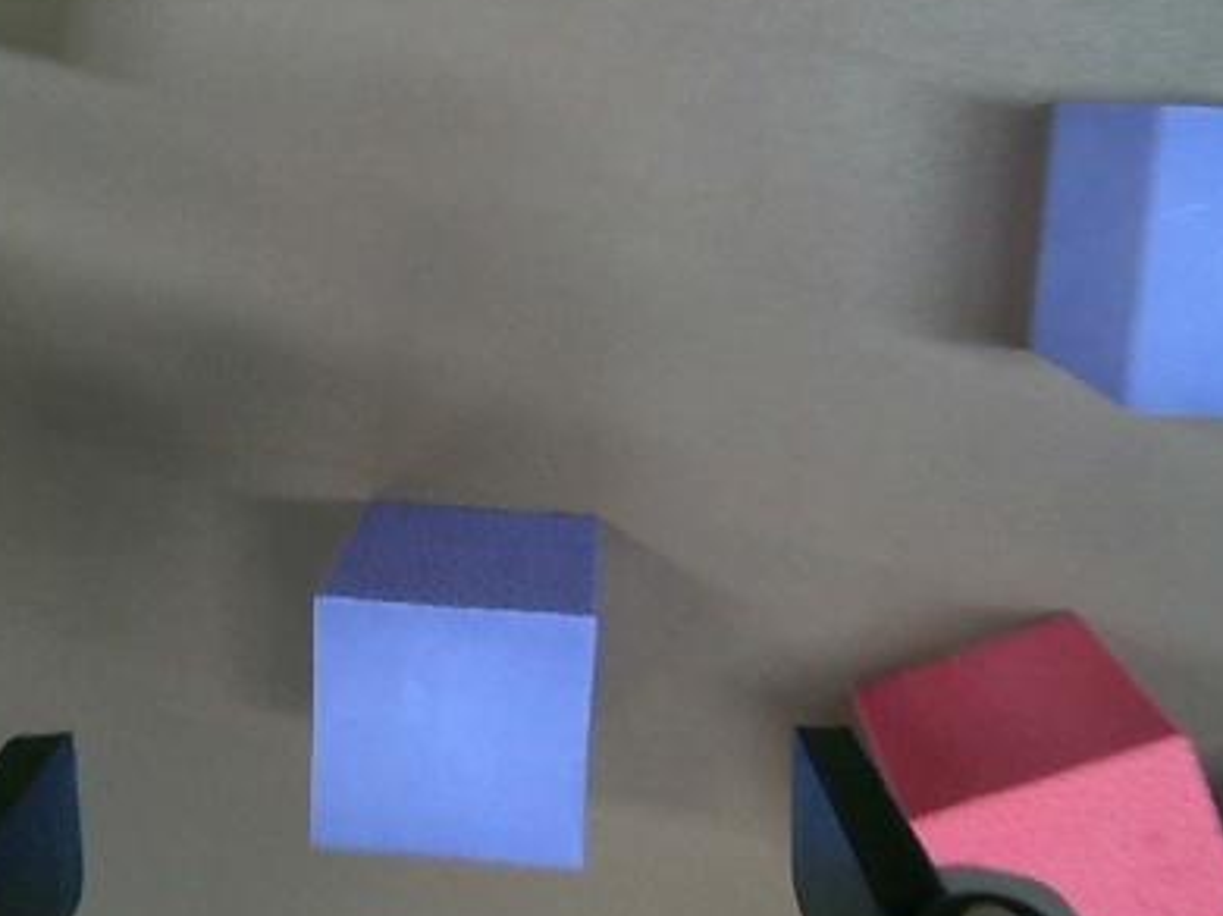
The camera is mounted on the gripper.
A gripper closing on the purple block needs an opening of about 2.3 inches.
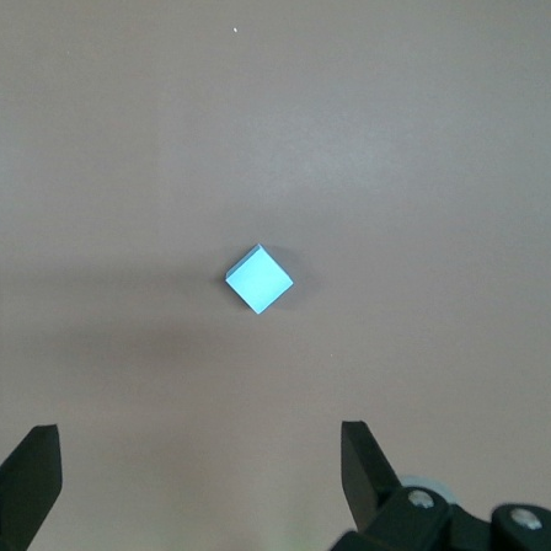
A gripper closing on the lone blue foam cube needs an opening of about 2.5 inches.
